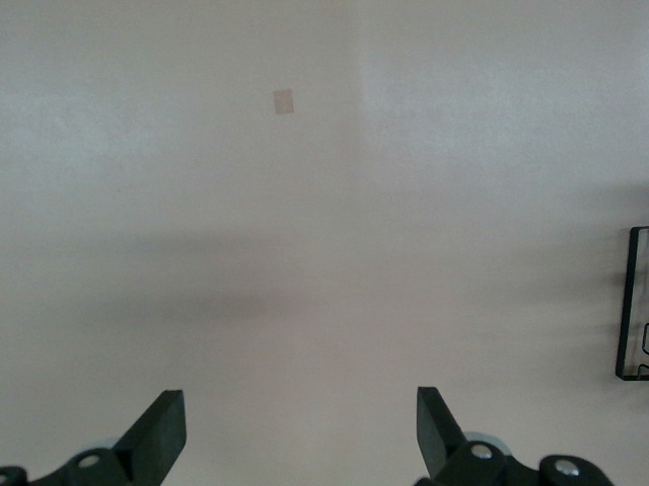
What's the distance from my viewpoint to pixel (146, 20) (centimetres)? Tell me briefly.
Pixel (146, 20) sits 49.2 centimetres from the camera.
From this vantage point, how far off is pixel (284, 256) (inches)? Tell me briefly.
The distance between the lens and pixel (284, 256) is 21.6 inches.
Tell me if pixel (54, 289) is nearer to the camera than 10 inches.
No
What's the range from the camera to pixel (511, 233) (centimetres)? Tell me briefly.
Pixel (511, 233) has a depth from the camera of 54.1 centimetres.
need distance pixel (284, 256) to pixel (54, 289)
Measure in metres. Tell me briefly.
Measured point to point, pixel (284, 256) and pixel (54, 289) are 0.336 metres apart.
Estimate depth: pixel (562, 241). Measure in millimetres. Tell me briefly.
Seen from the camera, pixel (562, 241) lies at a depth of 543 millimetres.
